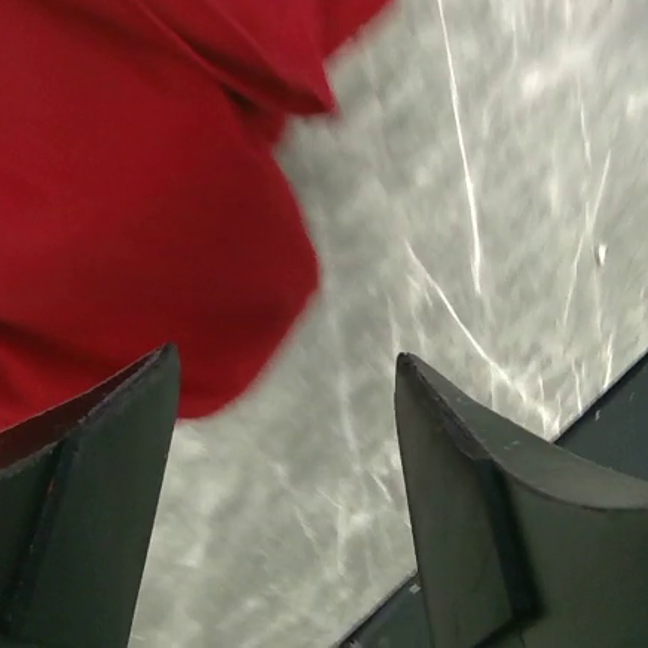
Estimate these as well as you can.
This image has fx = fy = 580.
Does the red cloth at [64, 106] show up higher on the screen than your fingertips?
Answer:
Yes.
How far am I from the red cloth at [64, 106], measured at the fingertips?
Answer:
95 mm.
